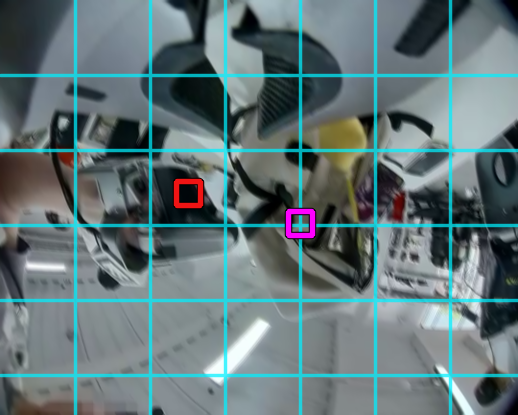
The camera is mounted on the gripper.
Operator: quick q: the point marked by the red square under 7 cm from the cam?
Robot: no
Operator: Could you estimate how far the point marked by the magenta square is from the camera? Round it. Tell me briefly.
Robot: I'd estimate 21 cm.
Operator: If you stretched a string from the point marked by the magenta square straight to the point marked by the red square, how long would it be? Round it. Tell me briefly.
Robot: That's roughly 15 cm.
